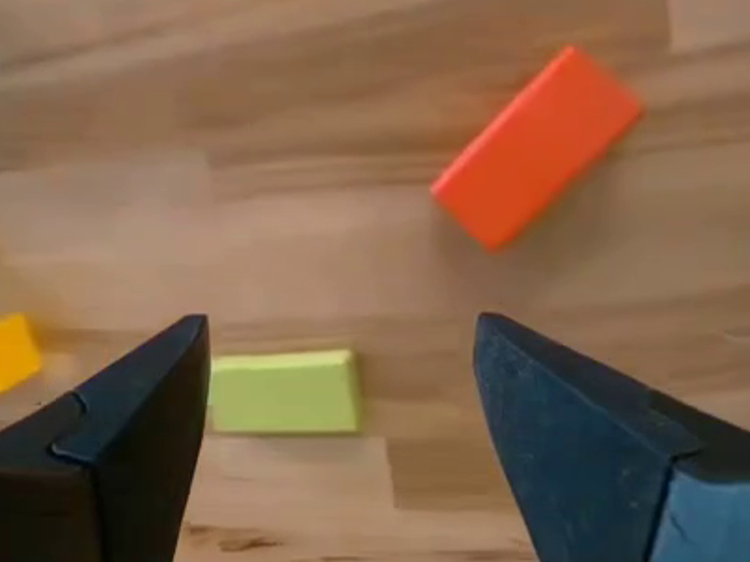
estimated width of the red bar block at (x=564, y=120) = 3.1 cm.
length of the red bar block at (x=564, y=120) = 6.2 cm.
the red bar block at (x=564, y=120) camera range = 18.3 cm.
